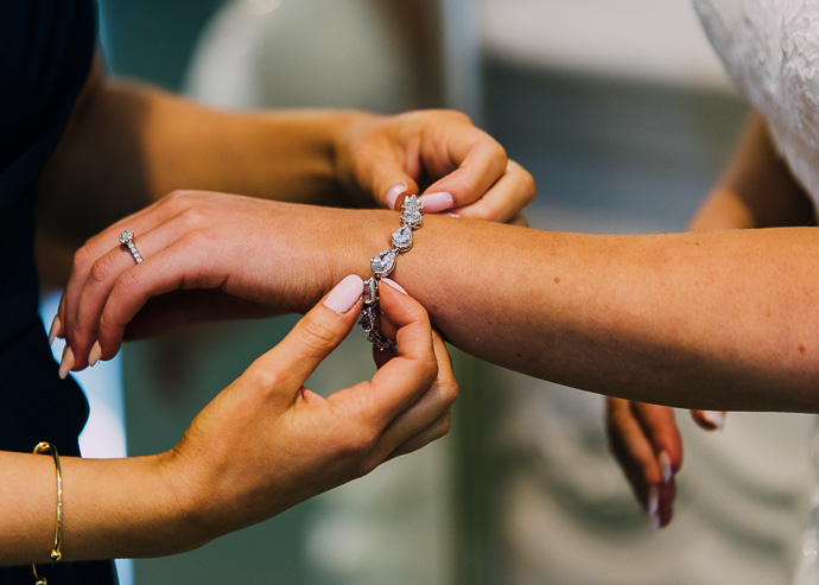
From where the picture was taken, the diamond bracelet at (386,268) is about 47.4 centimeters away.
